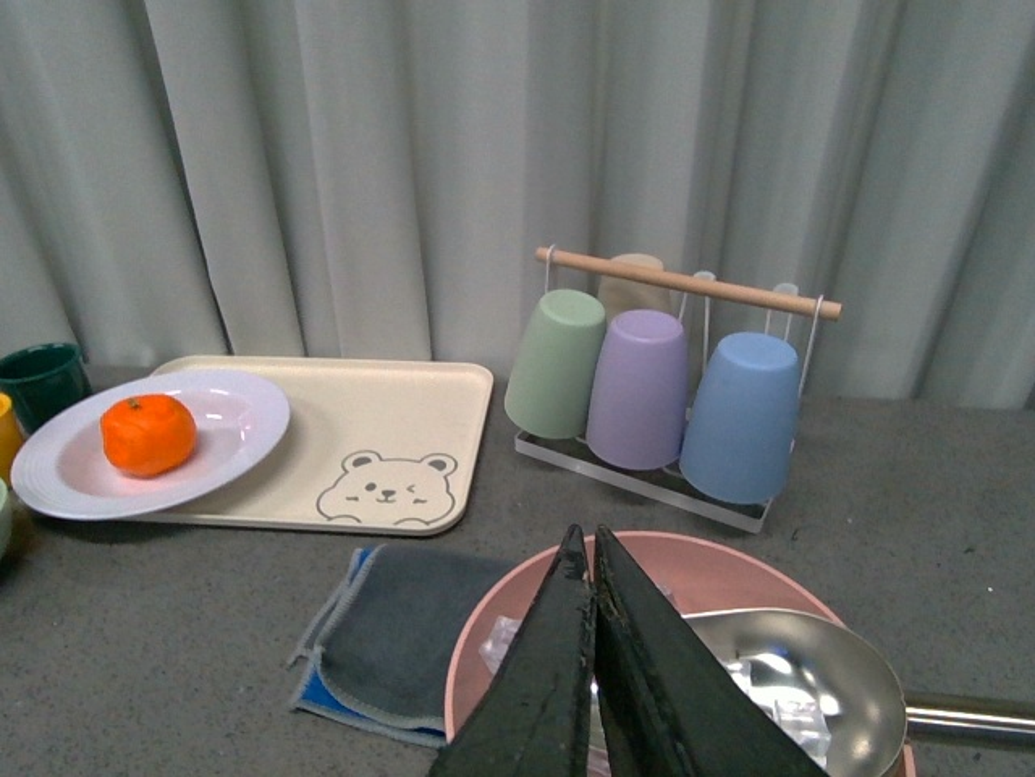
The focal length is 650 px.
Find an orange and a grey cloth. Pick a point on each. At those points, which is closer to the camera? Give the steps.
Orange: at (149, 429), depth ≈ 54.8 cm
Grey cloth: at (379, 643), depth ≈ 41.0 cm
Compare the depths: 41.0 < 54.8
Closer: grey cloth
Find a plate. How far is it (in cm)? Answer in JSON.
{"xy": [62, 476], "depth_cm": 54.5}
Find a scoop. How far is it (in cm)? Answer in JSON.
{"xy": [811, 654], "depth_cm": 29.4}
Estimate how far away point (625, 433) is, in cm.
49.0
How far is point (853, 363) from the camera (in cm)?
70.7
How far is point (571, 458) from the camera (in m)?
0.580
